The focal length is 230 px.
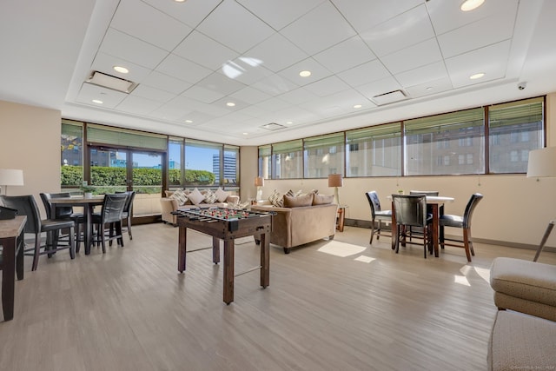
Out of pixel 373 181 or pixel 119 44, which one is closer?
pixel 119 44

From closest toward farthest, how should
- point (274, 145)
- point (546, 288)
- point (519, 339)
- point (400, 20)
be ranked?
point (519, 339) < point (546, 288) < point (400, 20) < point (274, 145)

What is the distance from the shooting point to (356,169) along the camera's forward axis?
6.53 meters

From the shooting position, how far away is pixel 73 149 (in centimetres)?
556

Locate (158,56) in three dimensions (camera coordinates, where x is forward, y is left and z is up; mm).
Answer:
(3000, 1533, 1661)

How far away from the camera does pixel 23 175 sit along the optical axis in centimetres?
440

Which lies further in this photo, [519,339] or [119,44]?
[119,44]

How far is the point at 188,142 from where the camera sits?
24.9 ft

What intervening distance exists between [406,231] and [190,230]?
15.4 ft

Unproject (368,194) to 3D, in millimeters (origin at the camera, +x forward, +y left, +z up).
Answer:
(4477, -1738, -166)

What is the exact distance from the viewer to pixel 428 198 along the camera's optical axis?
3957 mm

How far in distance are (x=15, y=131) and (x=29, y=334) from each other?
4491 mm

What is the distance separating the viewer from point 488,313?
6.66 ft

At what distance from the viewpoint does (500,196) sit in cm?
439

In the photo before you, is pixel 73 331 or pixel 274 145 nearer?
pixel 73 331

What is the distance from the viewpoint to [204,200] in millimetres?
7008

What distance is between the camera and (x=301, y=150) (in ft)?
25.6

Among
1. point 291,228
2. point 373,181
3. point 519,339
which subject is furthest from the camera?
point 373,181

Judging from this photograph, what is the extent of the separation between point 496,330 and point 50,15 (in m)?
4.00

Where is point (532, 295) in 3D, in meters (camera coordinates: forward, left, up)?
(1.46, -1.59, -0.69)

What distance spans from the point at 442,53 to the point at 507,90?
6.85 ft

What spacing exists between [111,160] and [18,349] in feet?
18.2

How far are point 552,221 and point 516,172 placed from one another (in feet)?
7.11
